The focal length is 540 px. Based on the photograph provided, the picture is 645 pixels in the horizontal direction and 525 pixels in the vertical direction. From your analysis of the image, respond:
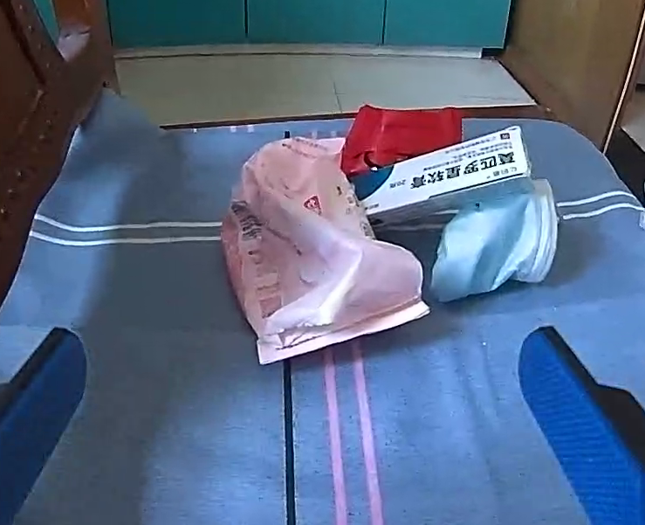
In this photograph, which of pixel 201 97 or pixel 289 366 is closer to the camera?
pixel 289 366

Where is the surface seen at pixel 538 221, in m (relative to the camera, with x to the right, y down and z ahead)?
(0.116, -0.019, 0.272)

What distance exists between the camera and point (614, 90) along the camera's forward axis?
3.509 ft

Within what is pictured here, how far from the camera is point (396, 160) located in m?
0.344

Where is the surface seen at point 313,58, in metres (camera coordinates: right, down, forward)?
(-0.024, -0.612, 1.532)

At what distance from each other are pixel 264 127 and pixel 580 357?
0.922ft

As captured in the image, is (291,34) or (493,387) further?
(291,34)

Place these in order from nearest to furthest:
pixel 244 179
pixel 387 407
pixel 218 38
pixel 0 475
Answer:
pixel 0 475 → pixel 387 407 → pixel 244 179 → pixel 218 38

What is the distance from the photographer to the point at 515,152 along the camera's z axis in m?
0.266

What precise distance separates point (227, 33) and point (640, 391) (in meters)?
1.497

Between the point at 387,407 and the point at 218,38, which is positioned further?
the point at 218,38

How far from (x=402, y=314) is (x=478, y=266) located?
0.056 m

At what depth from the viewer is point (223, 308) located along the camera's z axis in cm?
28.4

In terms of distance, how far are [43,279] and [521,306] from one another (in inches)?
10.84

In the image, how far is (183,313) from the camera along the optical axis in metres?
0.279

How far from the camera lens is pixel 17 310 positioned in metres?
0.269

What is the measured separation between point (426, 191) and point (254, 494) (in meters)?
0.174

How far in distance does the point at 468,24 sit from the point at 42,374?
1696mm

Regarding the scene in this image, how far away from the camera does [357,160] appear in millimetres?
355

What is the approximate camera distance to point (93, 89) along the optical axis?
1.091 ft

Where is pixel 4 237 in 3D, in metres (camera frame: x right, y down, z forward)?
(-0.141, -0.007, 0.210)

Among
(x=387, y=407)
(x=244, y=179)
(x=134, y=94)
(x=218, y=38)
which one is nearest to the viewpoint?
(x=387, y=407)

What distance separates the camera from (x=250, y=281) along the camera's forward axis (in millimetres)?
277
